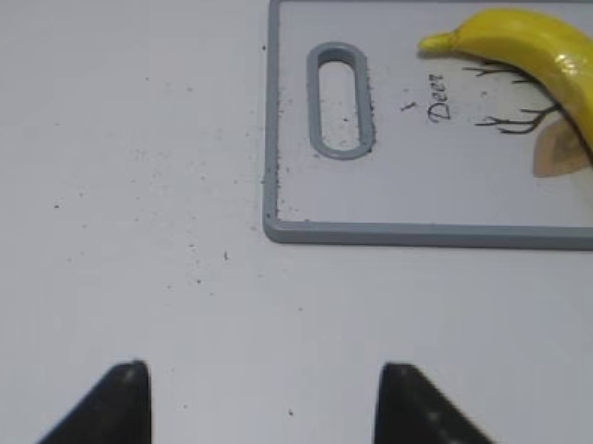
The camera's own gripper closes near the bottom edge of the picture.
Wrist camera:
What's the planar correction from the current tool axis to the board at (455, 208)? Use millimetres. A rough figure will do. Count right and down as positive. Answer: 111, 63
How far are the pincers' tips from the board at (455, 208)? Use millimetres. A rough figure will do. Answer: 314
